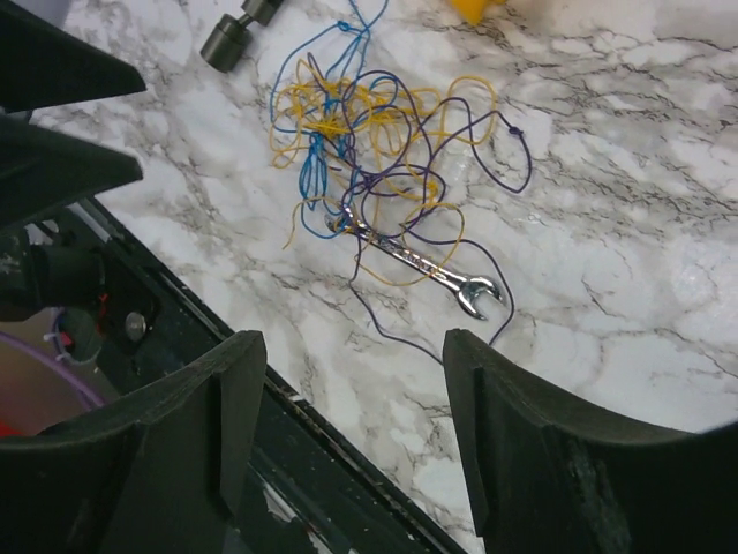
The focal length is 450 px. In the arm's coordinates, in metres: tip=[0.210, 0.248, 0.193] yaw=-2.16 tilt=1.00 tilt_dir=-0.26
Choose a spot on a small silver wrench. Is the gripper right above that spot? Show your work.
Small silver wrench: pixel (467, 289)
Going straight down, the gripper lands at: (479, 320)
Offset right in the image ≈ -0.007 m
Offset up in the image ≈ 0.022 m
Image right, in the arm's axes = (cos(yaw), sin(yaw)) = (cos(-2.16), sin(-2.16)) = (-0.556, -0.831)
Image up, in the arm's axes = (-sin(yaw), cos(yaw)) = (0.831, -0.556)
Move = offset right * image right + offset up * image up = -0.007 * (-0.556, -0.831) + 0.022 * (0.831, -0.556) = (0.022, -0.006) m
New position = tip + move = (0.210, 0.248) + (0.022, -0.006) = (0.232, 0.242) m
Distance to move = sqrt(0.022^2 + (-0.006)^2) = 0.023 m
Lined up (within 0.02 m)? 0.023 >= 0.02, so no
